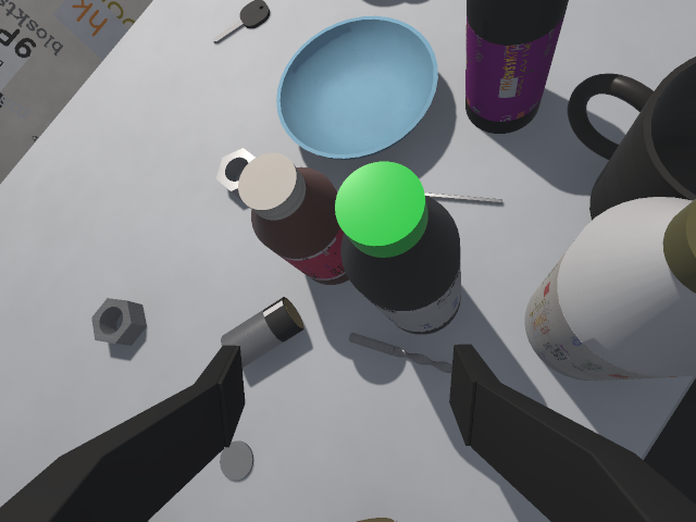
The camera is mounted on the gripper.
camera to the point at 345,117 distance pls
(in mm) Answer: It's 329 millimetres away.
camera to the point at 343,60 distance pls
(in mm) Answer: It's 337 millimetres away.
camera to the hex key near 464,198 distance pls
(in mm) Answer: It's 287 millimetres away.
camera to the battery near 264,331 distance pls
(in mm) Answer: It's 273 millimetres away.
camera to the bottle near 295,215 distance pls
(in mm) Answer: It's 211 millimetres away.
